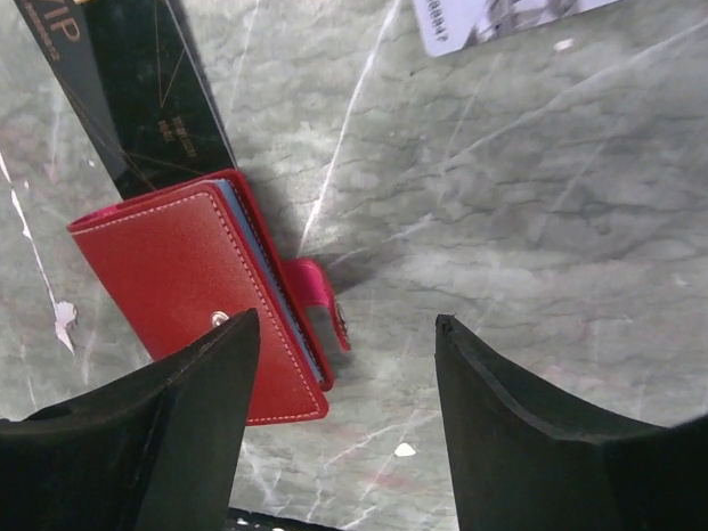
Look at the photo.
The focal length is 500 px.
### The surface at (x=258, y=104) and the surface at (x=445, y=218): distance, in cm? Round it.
Somewhere around 8 cm.

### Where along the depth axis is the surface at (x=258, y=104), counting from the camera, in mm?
168 mm from the camera.

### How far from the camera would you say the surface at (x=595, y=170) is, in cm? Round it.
That's 15 cm.

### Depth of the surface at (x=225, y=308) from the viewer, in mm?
186 mm from the camera.

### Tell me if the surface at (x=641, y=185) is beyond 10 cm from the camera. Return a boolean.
True

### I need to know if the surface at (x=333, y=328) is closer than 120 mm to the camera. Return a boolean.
False

